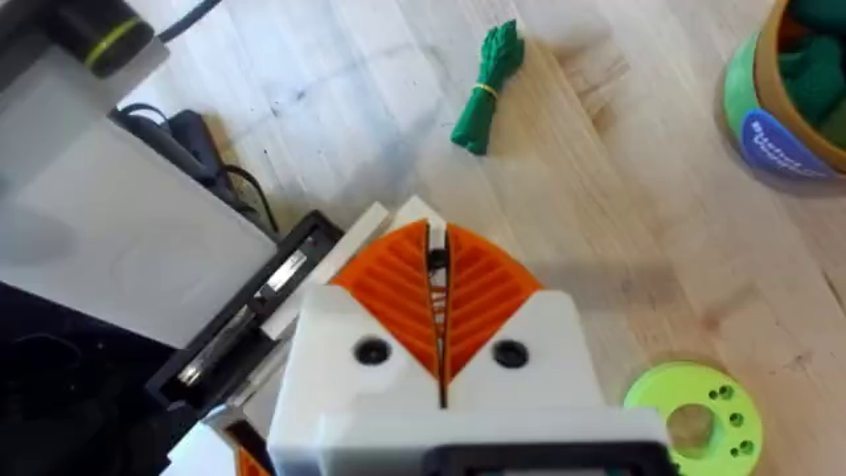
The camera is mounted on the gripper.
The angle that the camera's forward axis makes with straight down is 9°.
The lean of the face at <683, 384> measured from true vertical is 87°.
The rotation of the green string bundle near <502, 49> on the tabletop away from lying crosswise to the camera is 71°.
